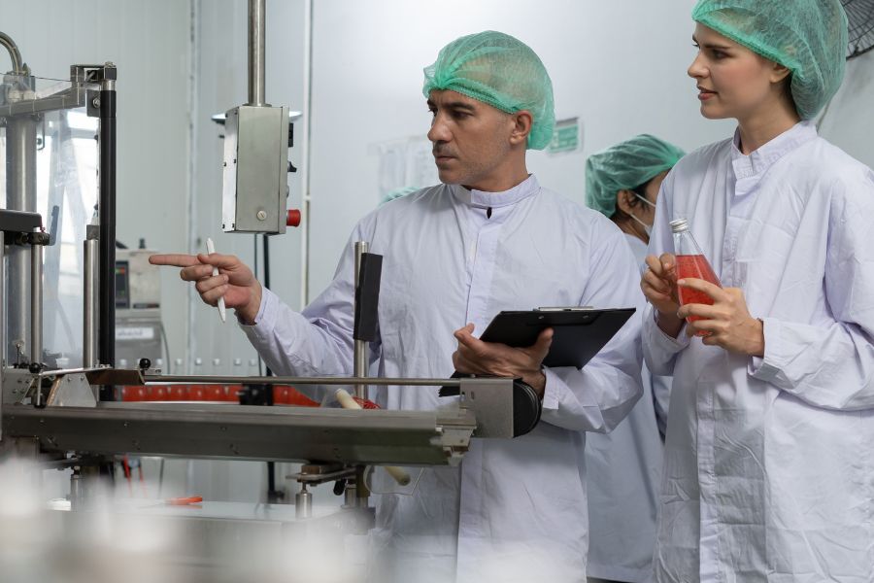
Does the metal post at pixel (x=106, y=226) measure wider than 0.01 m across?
yes
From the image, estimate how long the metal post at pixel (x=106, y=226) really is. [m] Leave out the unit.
0.59
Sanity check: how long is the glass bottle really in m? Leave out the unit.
0.20
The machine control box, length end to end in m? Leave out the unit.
0.20
